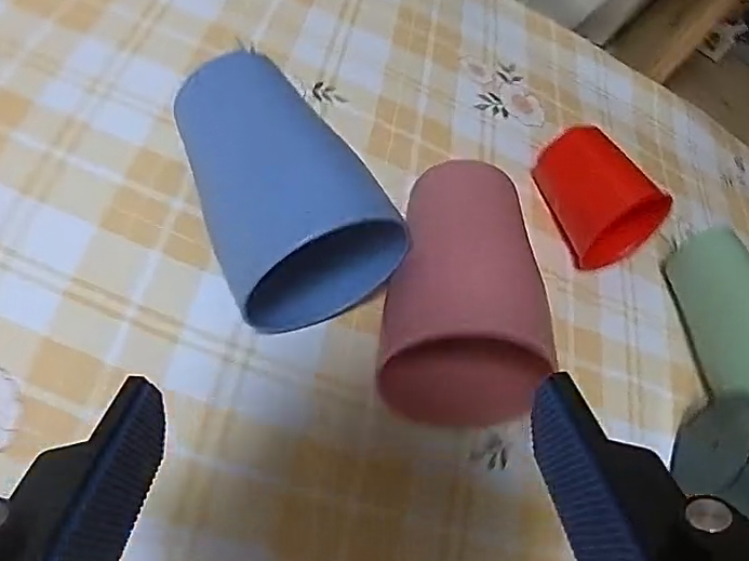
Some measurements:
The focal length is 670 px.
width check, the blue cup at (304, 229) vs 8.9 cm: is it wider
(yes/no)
No.

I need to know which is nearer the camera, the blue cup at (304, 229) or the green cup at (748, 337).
The blue cup.

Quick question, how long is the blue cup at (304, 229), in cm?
Around 12.2 cm.

